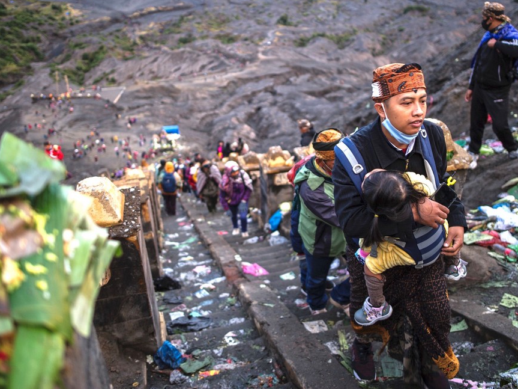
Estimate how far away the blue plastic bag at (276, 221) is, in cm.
727.0
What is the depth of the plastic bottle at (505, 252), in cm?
458.6
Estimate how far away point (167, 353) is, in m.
3.58
